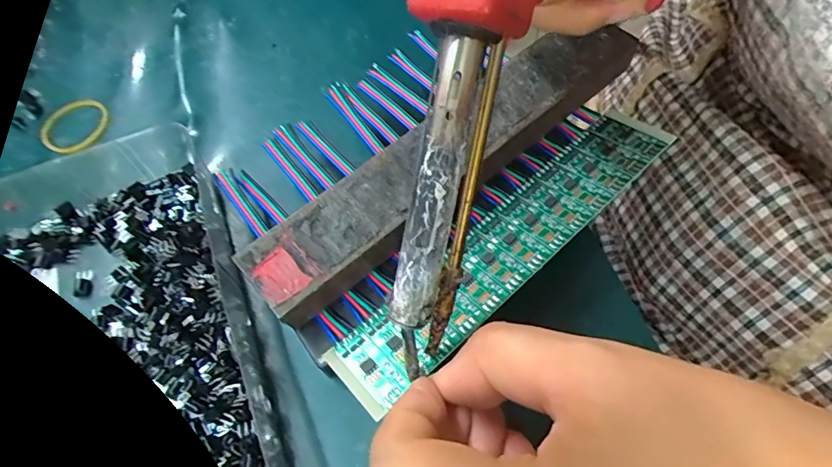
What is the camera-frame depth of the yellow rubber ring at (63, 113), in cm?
26.1
